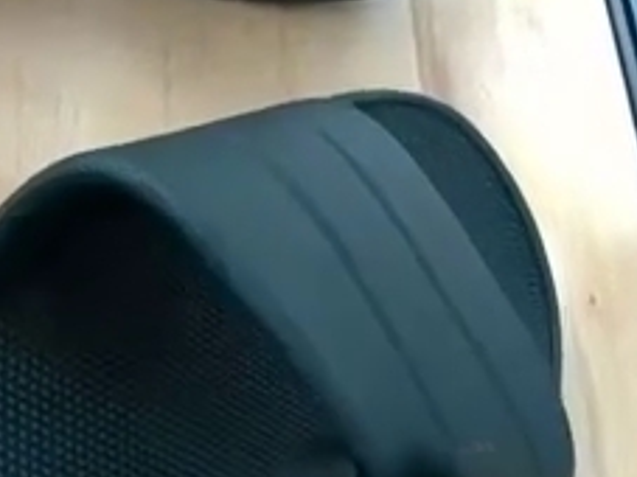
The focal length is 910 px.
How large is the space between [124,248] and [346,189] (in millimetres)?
40

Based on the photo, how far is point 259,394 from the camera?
0.135 meters

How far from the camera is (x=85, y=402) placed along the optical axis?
13.1 centimetres

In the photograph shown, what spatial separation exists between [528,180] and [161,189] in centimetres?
17.8

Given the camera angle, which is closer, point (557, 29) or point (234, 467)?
point (234, 467)

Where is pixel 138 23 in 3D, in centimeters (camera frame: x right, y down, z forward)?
(-4.0, -4.7, 20.7)

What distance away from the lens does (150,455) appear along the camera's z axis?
0.427 ft

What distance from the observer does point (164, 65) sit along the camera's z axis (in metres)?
0.205

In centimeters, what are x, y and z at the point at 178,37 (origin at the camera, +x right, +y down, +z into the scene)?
(-3.2, -4.5, 21.1)

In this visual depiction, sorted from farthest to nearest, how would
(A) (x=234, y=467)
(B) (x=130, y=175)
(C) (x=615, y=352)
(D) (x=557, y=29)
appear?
(D) (x=557, y=29) → (C) (x=615, y=352) → (A) (x=234, y=467) → (B) (x=130, y=175)

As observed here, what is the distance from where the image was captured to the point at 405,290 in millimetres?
112

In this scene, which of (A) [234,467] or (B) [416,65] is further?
(B) [416,65]

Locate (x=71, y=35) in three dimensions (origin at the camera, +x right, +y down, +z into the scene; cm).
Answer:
(-5.1, -4.2, 19.4)

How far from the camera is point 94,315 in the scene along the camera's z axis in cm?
13.6

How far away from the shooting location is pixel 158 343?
0.445 feet

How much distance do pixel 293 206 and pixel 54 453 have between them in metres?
0.051

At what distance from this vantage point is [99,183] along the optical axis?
0.115 metres

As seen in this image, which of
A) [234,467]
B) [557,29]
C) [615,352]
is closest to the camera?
[234,467]

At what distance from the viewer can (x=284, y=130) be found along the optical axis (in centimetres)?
12.2

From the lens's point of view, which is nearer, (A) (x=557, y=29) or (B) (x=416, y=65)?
(B) (x=416, y=65)

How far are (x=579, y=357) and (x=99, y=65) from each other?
0.465 feet
